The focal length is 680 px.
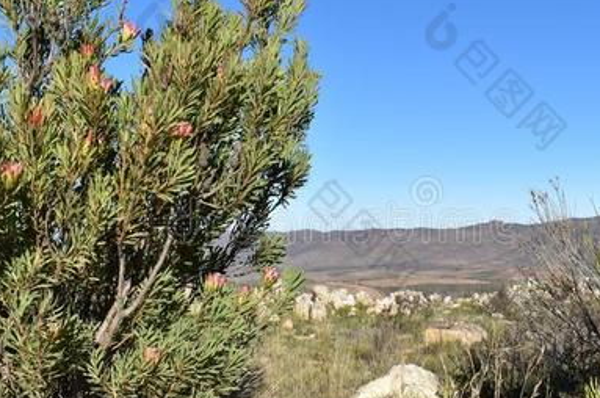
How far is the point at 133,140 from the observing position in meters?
3.20

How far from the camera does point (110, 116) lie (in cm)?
333

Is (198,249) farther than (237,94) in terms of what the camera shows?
Yes

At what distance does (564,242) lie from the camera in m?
6.32

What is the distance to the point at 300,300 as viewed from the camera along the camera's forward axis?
21.4 meters

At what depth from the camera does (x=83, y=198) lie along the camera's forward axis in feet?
11.8

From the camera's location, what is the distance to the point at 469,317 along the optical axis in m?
17.7

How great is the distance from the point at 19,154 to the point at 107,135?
399 mm

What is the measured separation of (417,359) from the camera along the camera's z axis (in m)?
11.1

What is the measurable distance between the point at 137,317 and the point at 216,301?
0.45 metres

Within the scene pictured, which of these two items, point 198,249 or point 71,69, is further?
point 198,249

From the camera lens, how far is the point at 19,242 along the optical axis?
11.4ft

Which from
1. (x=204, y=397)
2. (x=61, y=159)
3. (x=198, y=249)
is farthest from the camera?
(x=198, y=249)

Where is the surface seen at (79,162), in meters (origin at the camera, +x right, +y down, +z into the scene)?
(-1.00, -0.17, 3.15)

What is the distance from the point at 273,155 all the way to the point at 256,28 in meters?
0.95

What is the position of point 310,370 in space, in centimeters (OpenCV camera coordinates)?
(16, 245, 967)

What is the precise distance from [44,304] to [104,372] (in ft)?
2.60

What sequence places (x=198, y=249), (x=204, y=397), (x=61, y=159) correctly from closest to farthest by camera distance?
(x=61, y=159), (x=204, y=397), (x=198, y=249)

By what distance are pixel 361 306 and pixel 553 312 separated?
14.6 meters

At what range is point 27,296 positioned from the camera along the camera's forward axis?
319 centimetres

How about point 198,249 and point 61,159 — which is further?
point 198,249

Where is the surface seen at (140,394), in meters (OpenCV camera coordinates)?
(-0.86, 1.05, 3.71)

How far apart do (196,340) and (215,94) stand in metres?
1.32
